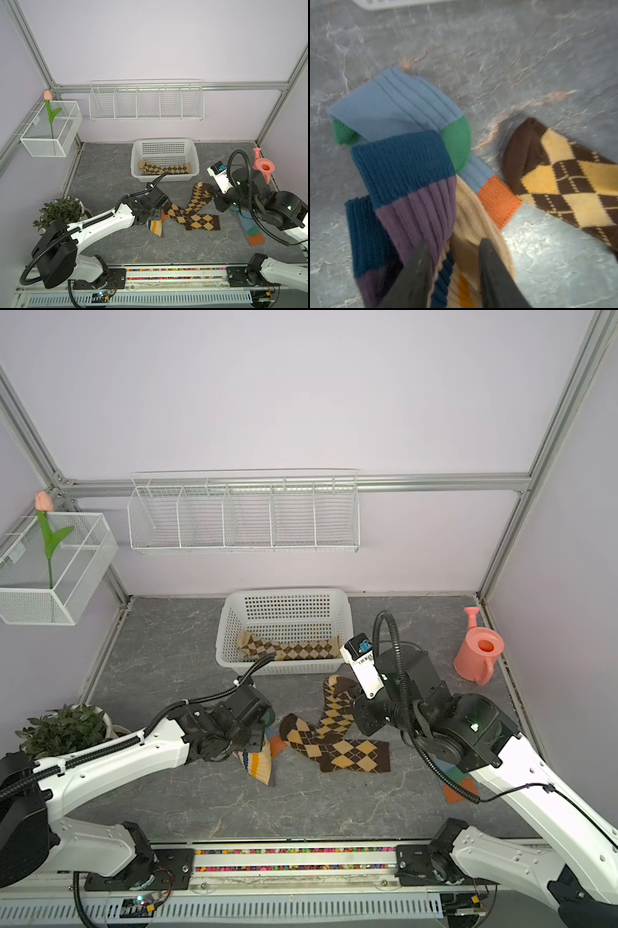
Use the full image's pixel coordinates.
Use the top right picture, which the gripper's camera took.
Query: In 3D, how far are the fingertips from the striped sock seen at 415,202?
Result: My estimate: 3.2 cm.
